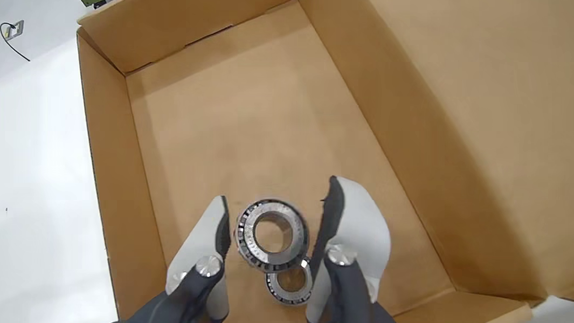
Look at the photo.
> Someone directly behind the camera, looking where it looks, wants to face the brown cardboard box near (436,67). Should they turn left or right?
Right.
> Gust hitting the brown cardboard box near (436,67) on its centre-facing side: would it move right or left in the photo?
Right.
